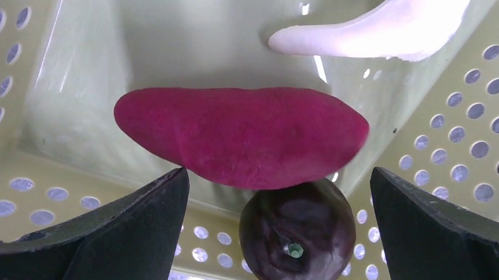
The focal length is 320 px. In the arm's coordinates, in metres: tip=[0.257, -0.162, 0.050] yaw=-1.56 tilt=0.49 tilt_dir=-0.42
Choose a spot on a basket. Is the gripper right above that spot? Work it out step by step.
Basket: pixel (95, 28)
Going straight down, the gripper lands at: (279, 173)
Gap right in the picture ~ -0.075 m
Gap up in the picture ~ 0.065 m
Picture right, in the arm's axes = (cos(yaw), sin(yaw)) = (cos(-1.56), sin(-1.56)) = (0.011, -1.000)
Picture up, in the arm's axes = (-sin(yaw), cos(yaw)) = (1.000, 0.011)
Move = gap right * picture right + gap up * picture up = -0.075 * (0.011, -1.000) + 0.065 * (1.000, 0.011) = (0.064, 0.076) m
Target = tip + move = (0.257, -0.162) + (0.064, 0.076) = (0.321, -0.086) m
Length of the move = sqrt(0.064**2 + 0.076**2) = 0.099 m
Lined up (within 0.02 m)? 0.099 >= 0.02, so no
